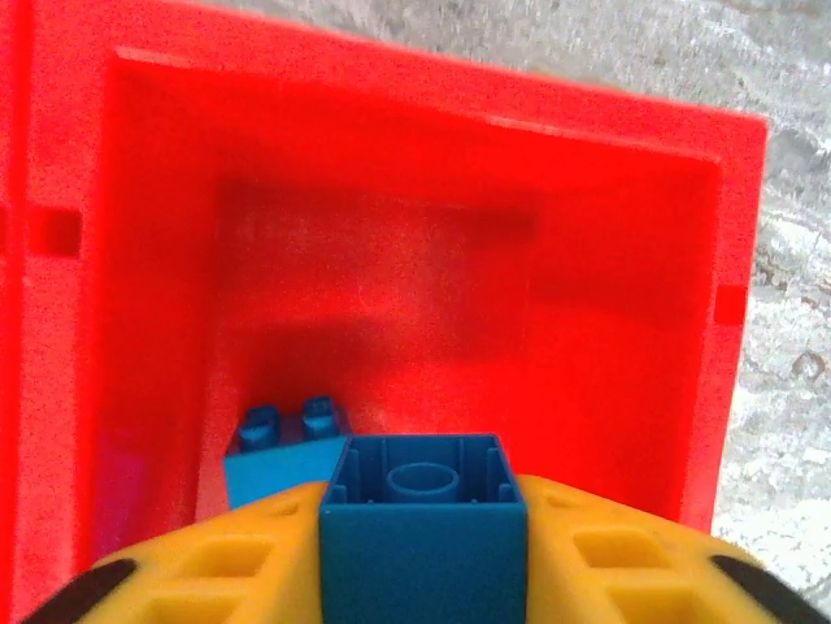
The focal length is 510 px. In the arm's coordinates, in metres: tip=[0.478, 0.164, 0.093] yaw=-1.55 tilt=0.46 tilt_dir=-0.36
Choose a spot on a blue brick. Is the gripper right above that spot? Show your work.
Blue brick: at (425, 520)
Where the gripper would land: (423, 504)
Offset right in the picture ≈ -0.002 m
Offset up in the picture ≈ 0.004 m
Picture right, in the arm's axes = (cos(yaw), sin(yaw)) = (cos(-1.55), sin(-1.55)) = (0.021, -1.000)
Picture up, in the arm's axes = (-sin(yaw), cos(yaw)) = (1.000, 0.021)
Move = offset right * picture right + offset up * picture up = -0.002 * (0.021, -1.000) + 0.004 * (1.000, 0.021) = (0.004, 0.002) m
New position = tip + move = (0.478, 0.164) + (0.004, 0.002) = (0.482, 0.166) m
Length of the move = sqrt(0.004^2 + 0.002^2) = 0.004 m
Lined up (within 0.02 m)? 0.004 < 0.02, so yes
